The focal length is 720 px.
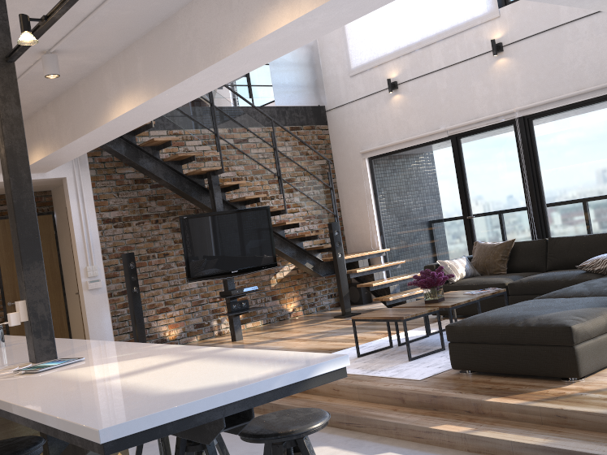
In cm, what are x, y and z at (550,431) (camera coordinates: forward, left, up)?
(372, -129, -106)

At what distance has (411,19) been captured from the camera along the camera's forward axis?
29.8ft

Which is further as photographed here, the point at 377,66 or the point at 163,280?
the point at 377,66

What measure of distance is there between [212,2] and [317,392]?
2.88 meters

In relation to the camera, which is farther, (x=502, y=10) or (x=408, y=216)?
(x=408, y=216)

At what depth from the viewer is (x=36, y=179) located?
8.07m

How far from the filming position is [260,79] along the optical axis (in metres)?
10.1

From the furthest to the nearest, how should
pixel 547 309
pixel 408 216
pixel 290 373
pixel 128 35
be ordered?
pixel 408 216 > pixel 128 35 > pixel 547 309 > pixel 290 373

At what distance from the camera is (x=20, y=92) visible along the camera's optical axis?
6.20m

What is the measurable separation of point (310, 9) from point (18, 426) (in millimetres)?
2476

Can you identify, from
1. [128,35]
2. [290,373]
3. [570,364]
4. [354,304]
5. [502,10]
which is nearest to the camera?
[290,373]

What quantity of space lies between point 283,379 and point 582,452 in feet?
6.31

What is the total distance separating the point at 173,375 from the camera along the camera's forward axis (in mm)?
2425

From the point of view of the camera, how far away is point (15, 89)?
3429 millimetres

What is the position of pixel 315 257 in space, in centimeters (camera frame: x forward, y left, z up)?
(959, -16, -39)

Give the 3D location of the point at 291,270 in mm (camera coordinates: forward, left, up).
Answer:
(9989, 166, -600)

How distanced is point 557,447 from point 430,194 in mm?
6025

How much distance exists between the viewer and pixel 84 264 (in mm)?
8293

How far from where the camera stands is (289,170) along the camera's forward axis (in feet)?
29.3

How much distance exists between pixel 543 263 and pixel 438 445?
3798 millimetres

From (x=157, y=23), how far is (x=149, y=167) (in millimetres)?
3623

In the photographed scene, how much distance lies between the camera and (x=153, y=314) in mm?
8719

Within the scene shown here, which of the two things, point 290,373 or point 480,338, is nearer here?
point 290,373
